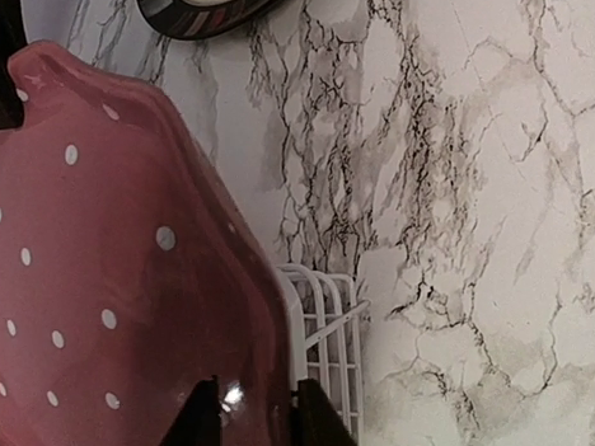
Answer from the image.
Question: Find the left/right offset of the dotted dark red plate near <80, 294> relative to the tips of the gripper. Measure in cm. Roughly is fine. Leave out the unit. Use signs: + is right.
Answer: -6

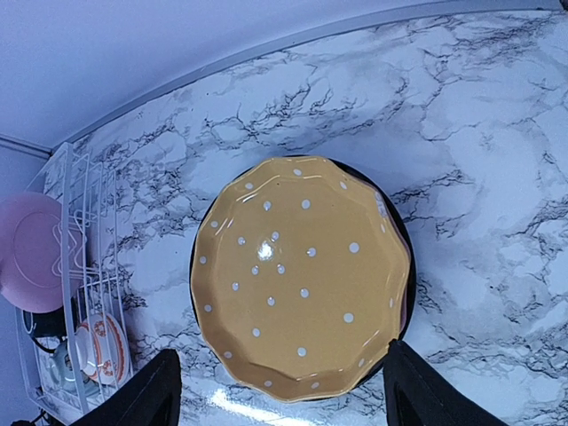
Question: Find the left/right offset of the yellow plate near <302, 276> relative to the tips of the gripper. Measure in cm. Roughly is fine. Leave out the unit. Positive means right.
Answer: 2

